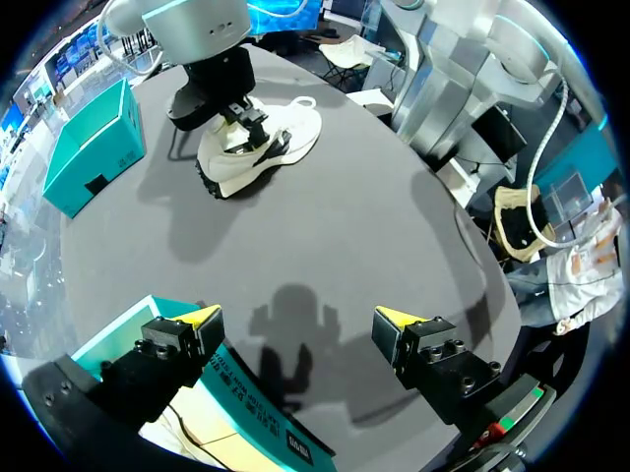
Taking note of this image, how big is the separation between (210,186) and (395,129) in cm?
84.2

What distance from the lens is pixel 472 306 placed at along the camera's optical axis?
1.145 ft

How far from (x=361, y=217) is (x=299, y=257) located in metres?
0.14

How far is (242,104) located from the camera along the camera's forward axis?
22.1 cm

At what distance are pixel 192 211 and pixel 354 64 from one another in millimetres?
1977

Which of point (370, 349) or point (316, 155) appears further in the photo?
point (316, 155)

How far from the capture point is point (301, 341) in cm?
29.3

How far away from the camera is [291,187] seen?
390 millimetres

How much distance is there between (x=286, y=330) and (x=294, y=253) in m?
0.13

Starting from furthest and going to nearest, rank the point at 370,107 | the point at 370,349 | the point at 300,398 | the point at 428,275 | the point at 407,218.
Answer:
the point at 370,107
the point at 407,218
the point at 428,275
the point at 370,349
the point at 300,398

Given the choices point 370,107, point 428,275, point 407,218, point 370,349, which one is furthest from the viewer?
point 370,107

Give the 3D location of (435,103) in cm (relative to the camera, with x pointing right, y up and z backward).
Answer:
(46.0, 47.8, -53.7)

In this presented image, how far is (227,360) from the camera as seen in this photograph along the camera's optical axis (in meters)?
0.24

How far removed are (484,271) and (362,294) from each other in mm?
366

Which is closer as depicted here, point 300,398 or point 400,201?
point 300,398

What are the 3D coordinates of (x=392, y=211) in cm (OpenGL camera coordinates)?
(17.1, 4.9, -40.2)

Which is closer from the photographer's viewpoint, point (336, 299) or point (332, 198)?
point (336, 299)

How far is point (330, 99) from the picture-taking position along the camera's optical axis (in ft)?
1.72

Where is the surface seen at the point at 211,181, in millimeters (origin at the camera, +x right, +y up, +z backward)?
(-171, 95, -330)

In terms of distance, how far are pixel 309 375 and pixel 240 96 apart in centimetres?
40.7

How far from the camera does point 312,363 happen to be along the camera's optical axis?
0.923 feet

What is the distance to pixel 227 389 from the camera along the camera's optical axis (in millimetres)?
170

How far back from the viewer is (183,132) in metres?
0.41
